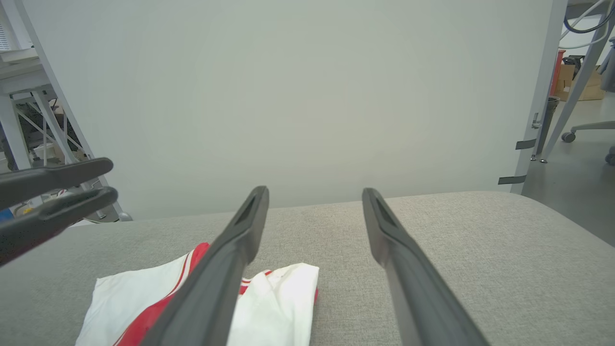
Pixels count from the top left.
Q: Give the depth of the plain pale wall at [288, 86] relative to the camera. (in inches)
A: 20.1 inches.
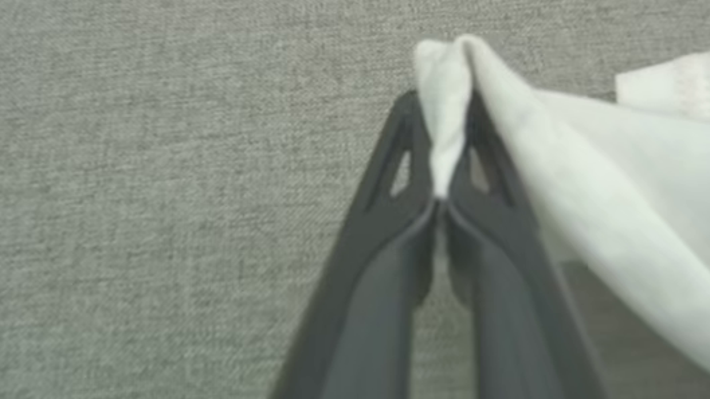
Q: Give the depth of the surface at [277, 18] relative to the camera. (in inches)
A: 5.9 inches.
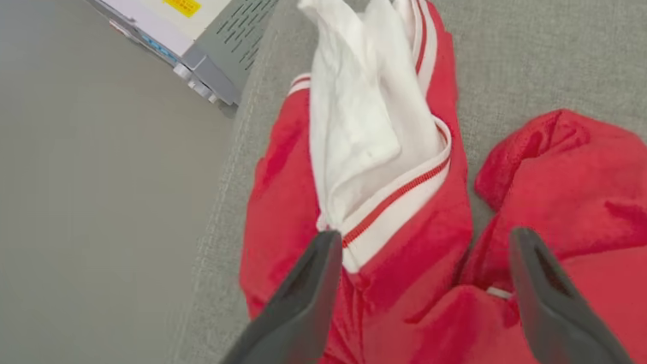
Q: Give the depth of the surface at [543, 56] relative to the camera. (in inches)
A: 8.0 inches.
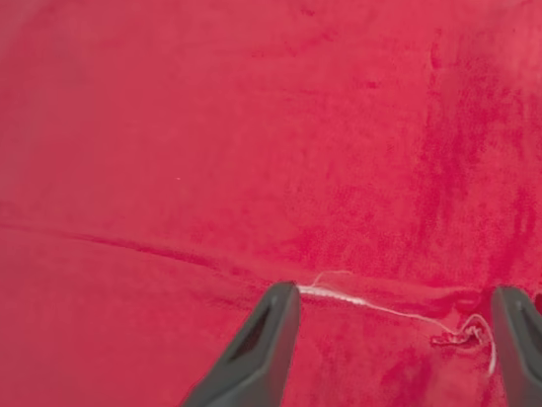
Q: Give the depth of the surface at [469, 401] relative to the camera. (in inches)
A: 4.6 inches.
